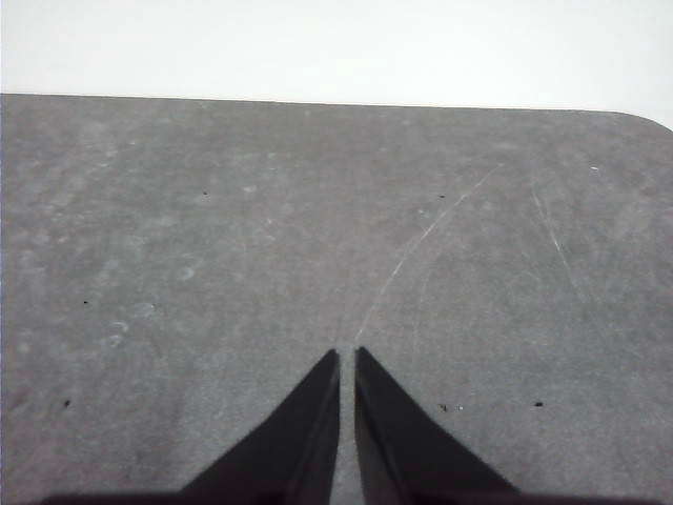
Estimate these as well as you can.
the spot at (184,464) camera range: 221 mm
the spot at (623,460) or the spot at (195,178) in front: the spot at (623,460)
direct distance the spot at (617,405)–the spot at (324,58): 557 mm
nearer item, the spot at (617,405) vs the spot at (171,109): the spot at (617,405)
